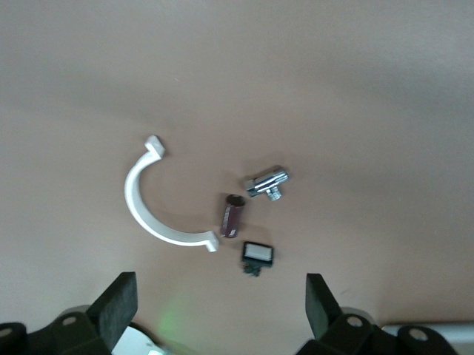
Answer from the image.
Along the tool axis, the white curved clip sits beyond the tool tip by 0.29 m.
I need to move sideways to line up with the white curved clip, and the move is 0.10 m to the left.
